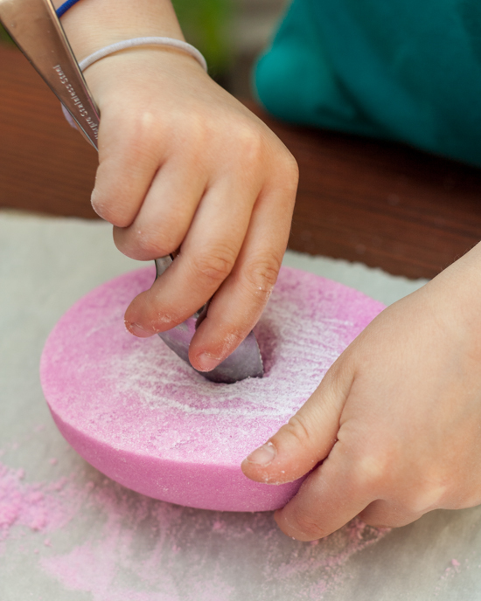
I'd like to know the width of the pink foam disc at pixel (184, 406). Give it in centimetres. 13.2 centimetres
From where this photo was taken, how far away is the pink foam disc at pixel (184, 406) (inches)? 13.6 inches
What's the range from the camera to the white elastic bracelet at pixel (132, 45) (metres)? 0.349 metres
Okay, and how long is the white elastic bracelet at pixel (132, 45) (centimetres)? 5.3 centimetres
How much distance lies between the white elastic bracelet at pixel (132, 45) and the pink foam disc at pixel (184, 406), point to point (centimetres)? 13.8 centimetres
